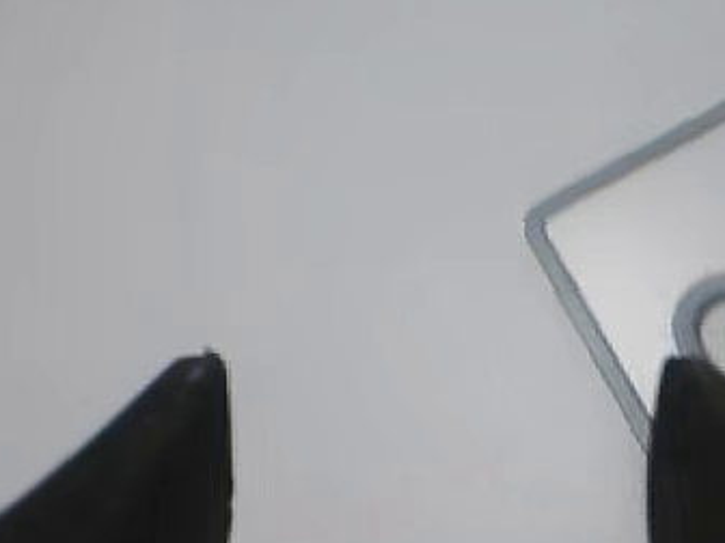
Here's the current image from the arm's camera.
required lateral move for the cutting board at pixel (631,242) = right
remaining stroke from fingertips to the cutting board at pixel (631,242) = 0.257 metres
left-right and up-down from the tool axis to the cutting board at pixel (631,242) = 0.075 metres right, 0.096 metres down
